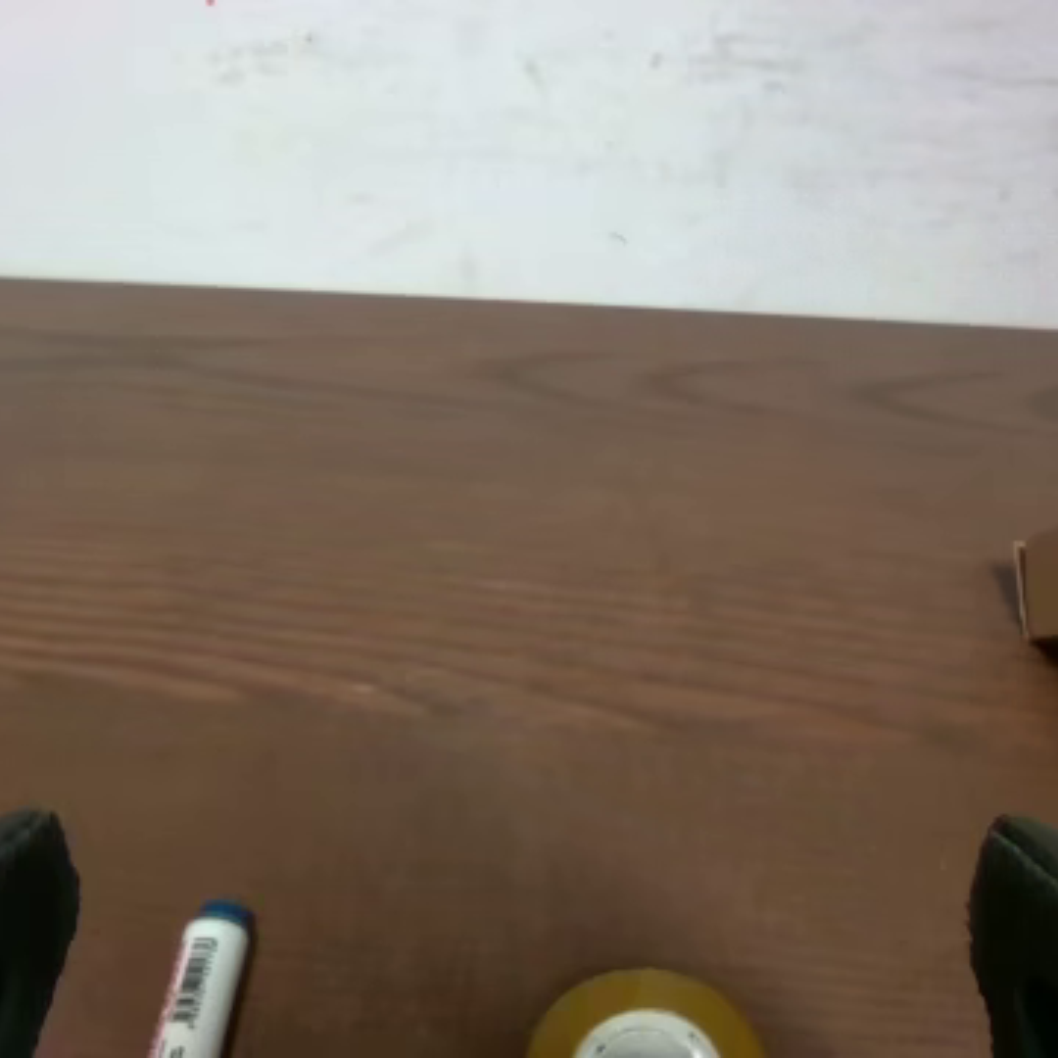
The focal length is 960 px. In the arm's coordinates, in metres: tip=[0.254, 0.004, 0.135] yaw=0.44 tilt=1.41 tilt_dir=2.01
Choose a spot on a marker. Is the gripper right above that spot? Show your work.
Marker: at (195, 985)
Spot straight below the gripper: below the picture
Error right in the picture ≈ -0.068 m
Error up in the picture ≈ 0.061 m
Picture right, in the arm's axes = (cos(yaw), sin(yaw)) = (cos(0.44), sin(0.44)) = (0.905, 0.426)
Picture up, in the arm's axes = (-sin(yaw), cos(yaw)) = (-0.426, 0.905)
Move = error right * picture right + error up * picture up = -0.068 * (0.905, 0.426) + 0.061 * (-0.426, 0.905) = (-0.088, 0.026) m
New position = tip + move = (0.254, 0.004) + (-0.088, 0.026) = (0.166, 0.030) m
Length of the move = sqrt((-0.088)^2 + 0.026^2) = 0.092 m
Lined up (within 0.02 m)? 0.092 >= 0.02, so no
